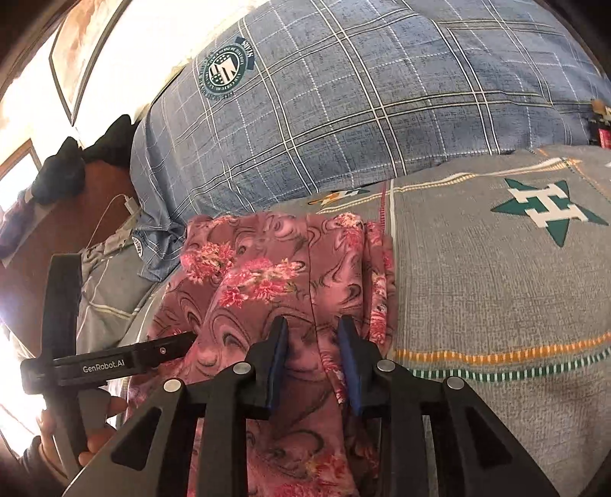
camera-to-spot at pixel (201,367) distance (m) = 0.107
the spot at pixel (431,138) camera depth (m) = 0.255
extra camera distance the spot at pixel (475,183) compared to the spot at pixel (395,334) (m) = 0.062
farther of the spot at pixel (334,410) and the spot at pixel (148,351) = spot at pixel (148,351)
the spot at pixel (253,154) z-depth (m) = 0.377
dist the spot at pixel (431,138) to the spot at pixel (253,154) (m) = 0.288
